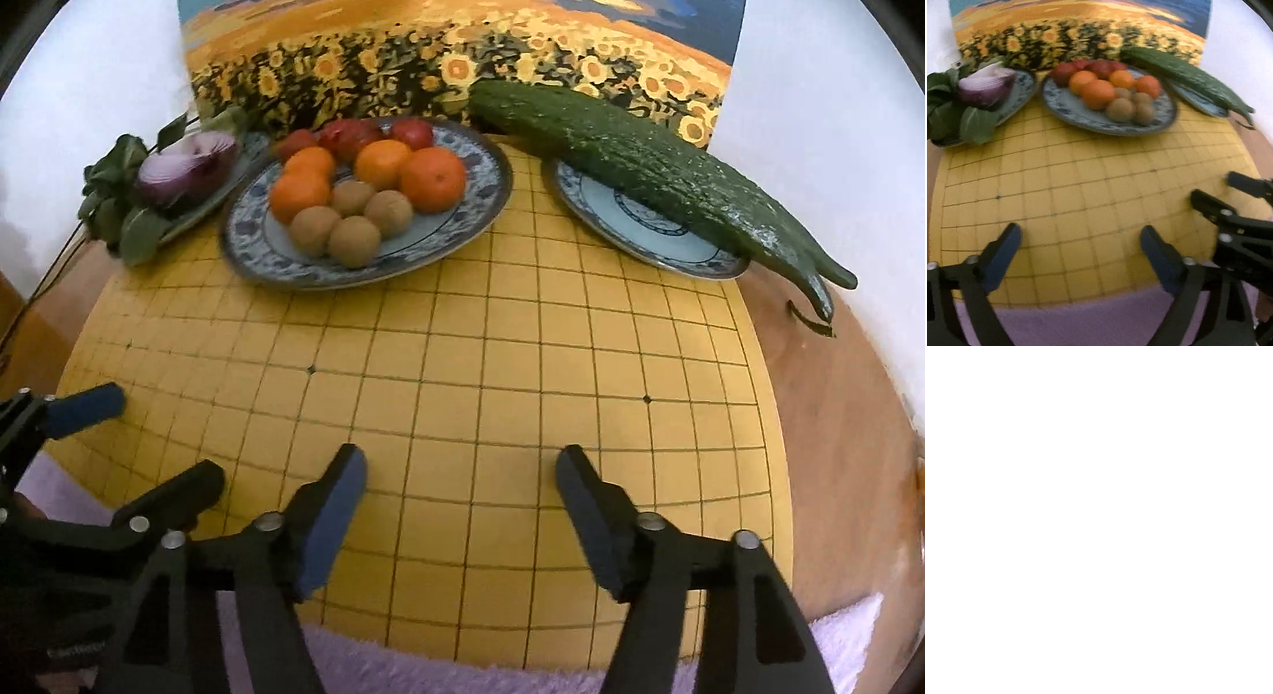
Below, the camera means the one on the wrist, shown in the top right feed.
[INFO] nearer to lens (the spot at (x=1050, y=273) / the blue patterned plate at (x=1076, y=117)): The spot at (x=1050, y=273)
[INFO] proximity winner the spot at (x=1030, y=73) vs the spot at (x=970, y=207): The spot at (x=970, y=207)
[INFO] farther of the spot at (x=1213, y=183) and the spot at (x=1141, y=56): The spot at (x=1141, y=56)
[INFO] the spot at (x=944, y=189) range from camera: 11.1 cm
